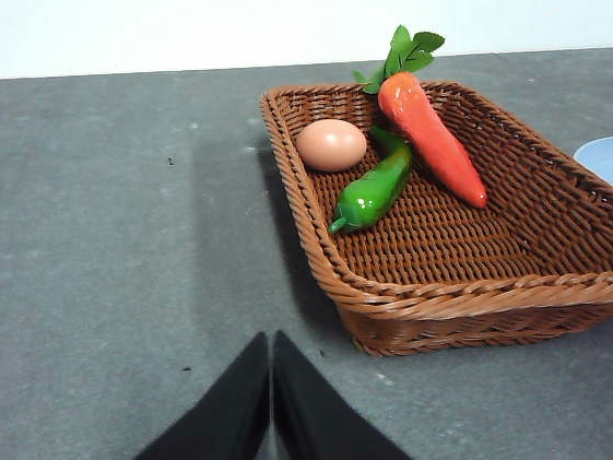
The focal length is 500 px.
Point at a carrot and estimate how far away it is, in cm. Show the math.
Pixel: (429, 131)
Opposite edges: (420, 153), (451, 132)
Size in pixels = √((451 - 420)² + (153 - 132)²) = 37 px
True size ≈ 2.9 cm
Distance = focal length · true size / size in pixels = 500 · 2.9 / 37 = 39.2 cm
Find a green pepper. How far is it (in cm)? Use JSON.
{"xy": [375, 189], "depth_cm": 34.6}
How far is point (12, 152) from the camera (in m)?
0.49
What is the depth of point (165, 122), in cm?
55.2
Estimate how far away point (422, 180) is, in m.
0.41
